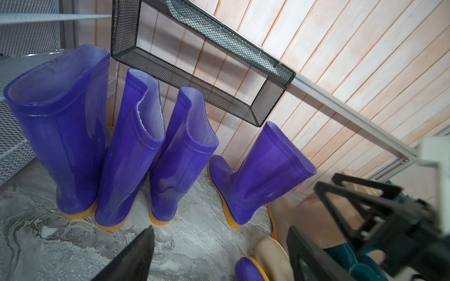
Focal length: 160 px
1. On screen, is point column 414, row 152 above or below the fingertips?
above
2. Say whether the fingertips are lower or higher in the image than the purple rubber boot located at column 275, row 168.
lower
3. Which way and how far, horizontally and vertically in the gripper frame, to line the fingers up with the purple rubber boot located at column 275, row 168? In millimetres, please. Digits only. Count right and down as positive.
[123, 118]
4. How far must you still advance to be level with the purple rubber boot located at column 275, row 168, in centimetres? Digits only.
23.1
